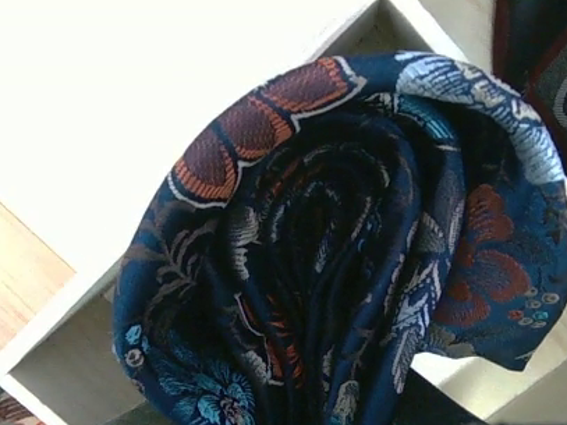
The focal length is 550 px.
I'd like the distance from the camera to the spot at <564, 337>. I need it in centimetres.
The spot at <564, 337> sits about 14.5 centimetres away.
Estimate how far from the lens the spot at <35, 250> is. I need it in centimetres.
The spot at <35, 250> sits about 15.9 centimetres away.
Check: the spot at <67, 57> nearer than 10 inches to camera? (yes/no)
Yes.
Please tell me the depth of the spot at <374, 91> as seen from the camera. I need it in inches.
3.0 inches from the camera.
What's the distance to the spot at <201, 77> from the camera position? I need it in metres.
It's roughly 0.143 metres from the lens.
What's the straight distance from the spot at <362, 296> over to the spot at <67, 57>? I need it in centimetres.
Estimated: 10.4 centimetres.
